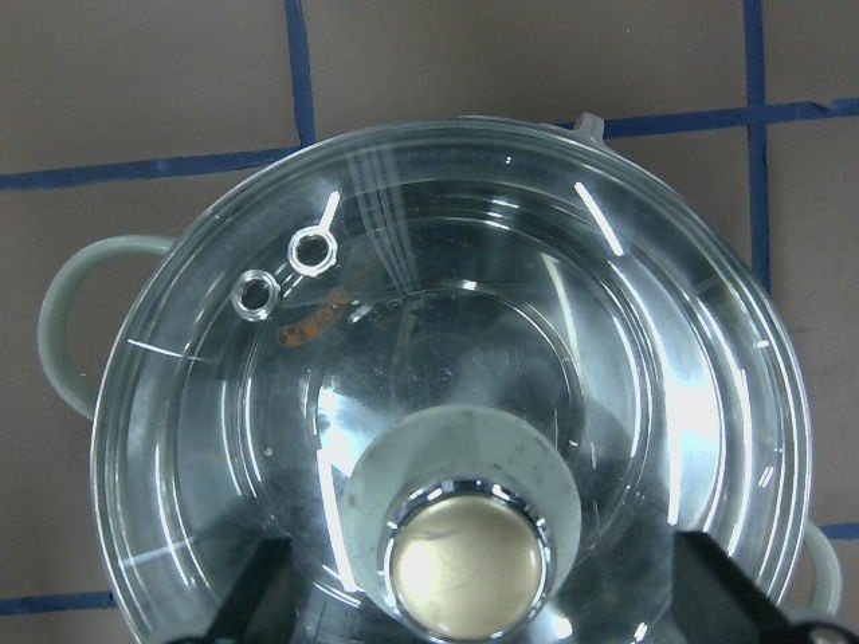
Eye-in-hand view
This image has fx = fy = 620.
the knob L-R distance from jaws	left: 0.4 cm
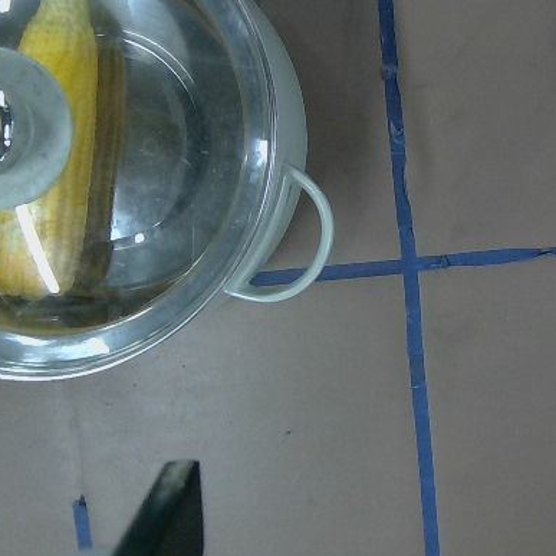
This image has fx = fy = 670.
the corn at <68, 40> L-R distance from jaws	left: 16.2 cm
